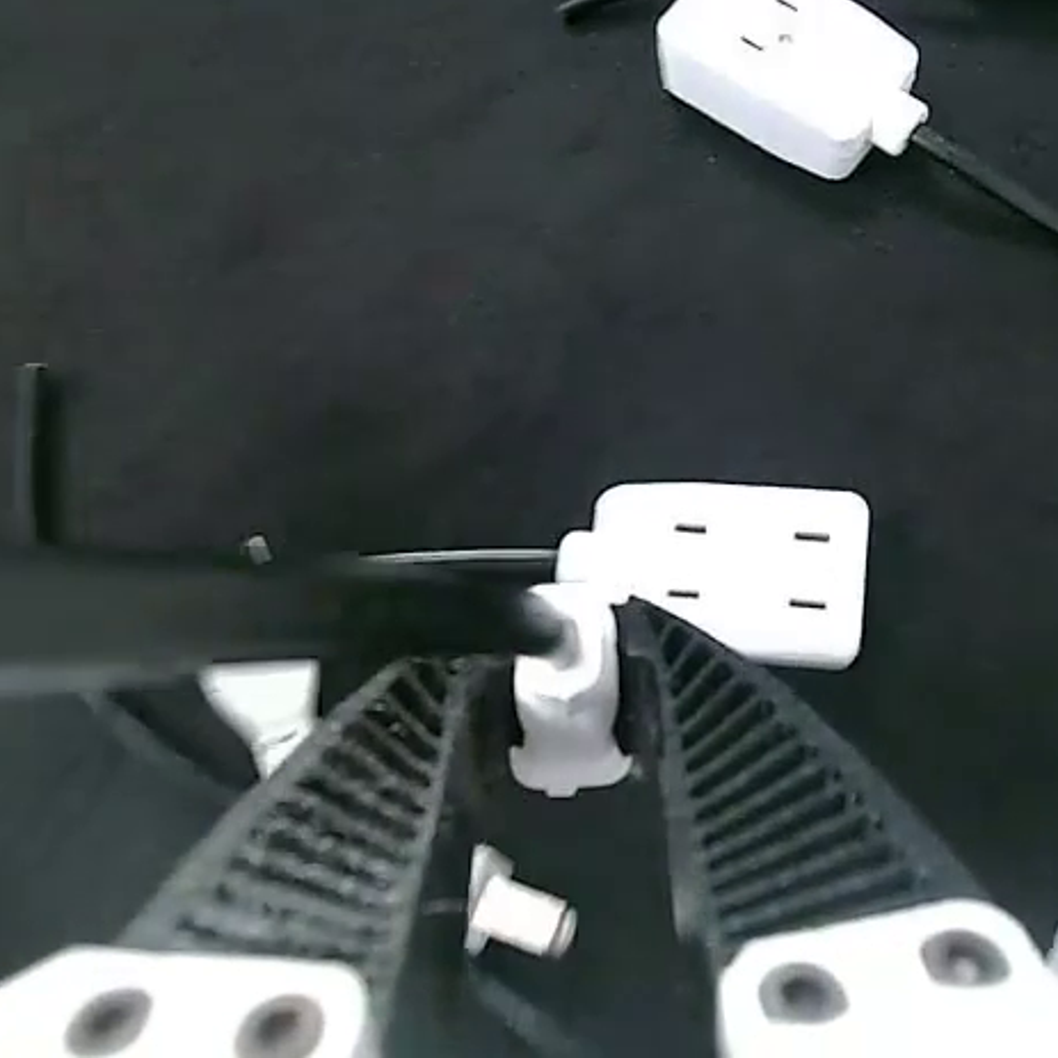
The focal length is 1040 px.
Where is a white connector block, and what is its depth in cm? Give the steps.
Location: (759, 565)
Edges: (558, 560), (864, 582)
Size in pixels = √((864 − 558)² + (582 − 560)²) = 307 px
Physical size ≈ 5.4 cm
Distance from the camera = focal length × physical size / size in pixels = 1040 × 5.4 / 307 = 18.3 cm
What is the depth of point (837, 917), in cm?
8.4
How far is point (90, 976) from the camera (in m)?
0.074
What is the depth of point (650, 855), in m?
0.191
